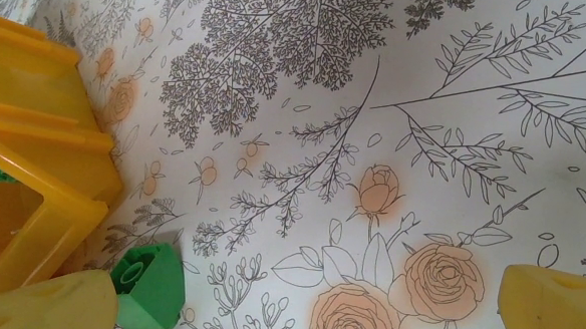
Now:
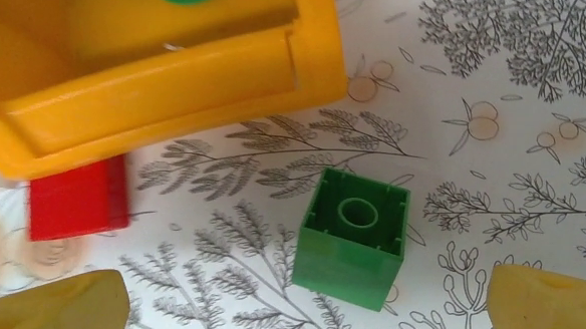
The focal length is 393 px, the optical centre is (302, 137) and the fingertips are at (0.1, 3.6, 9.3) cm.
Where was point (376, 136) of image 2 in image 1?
[161, 212]
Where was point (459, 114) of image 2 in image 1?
[195, 174]
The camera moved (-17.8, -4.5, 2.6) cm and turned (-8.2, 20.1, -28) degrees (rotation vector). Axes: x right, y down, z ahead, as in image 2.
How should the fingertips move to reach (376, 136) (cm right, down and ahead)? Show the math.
Match in image 1: (161, 212)
Lens distortion: small
With the camera's turn undone = (161, 212) rotated by (8.2, -20.1, 28) degrees = (-29, 37)
Shift in x = -29 − 376 = -405 px
Pixels from centre = -29 − 302 = -331 px
Depth = (focal length × move right − pixels from centre × move ahead) / shift = (393 × (-17.8) − (-331) × 2.6) / (-405) = (-6995.4 − (-860.6)) / (-405) = -6134.8 / (-405) = 15.1 cm
Right of the camera = (x − centre x) × depth / focal length = (376 − 302) × 15.1 / 393 = 2.8 cm
Down from the camera = (y − centre y) × depth / focal length = (136 − 137) × 15.1 / 393 = 0.0 cm
From the fingertips = (right, down, depth) − fingertips = (2.8, 0.0, 15.1) − (0.1, 3.6, 9.3) = (2.7, -3.6, 5.8) cm
Would closing now pinch that exact spot? no
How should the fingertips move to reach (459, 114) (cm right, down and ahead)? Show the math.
Match in image 1: (195, 174)
Lens distortion: small
With the camera's turn undone = (195, 174) rotated by (8.2, -20.1, 28) degrees = (37, 18)
Shift in x = 37 − 459 = -422 px
Pixels from centre = 37 − 302 = -265 px
Depth = (focal length × move right − pixels from centre × move ahead) / shift = (393 × (-17.8) − (-265) × 2.6) / (-422) = (-6995.4 − (-689)) / (-422) = -6306.4 / (-422) = 14.9 cm
Right of the camera = (x − centre x) × depth / focal length = (459 − 302) × 14.9 / 393 = 6.0 cm
Down from the camera = (y − centre y) × depth / focal length = (114 − 137) × 14.9 / 393 = -0.9 cm
From the fingertips = (right, down, depth) − fingertips = (6.0, -0.9, 14.9) − (0.1, 3.6, 9.3) = (5.9, -4.5, 5.6) cm
Would closing now pinch that exact spot? no
